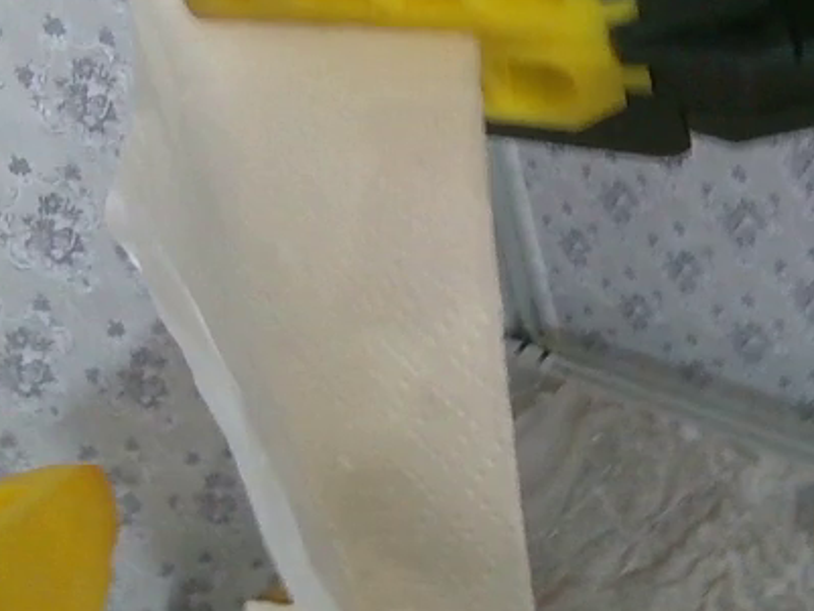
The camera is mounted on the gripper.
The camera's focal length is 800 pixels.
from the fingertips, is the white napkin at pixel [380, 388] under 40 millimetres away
yes
